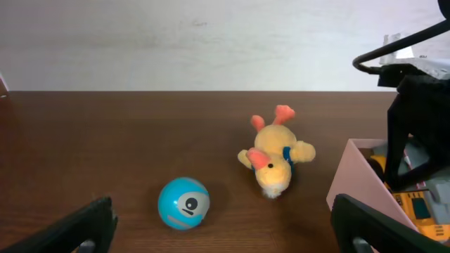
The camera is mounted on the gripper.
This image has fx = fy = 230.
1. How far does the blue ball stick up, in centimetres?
It stands 5.8 cm high.
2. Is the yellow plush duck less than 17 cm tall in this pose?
Yes.
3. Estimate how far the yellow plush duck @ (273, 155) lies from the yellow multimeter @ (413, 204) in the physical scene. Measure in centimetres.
Roughly 15.7 cm.
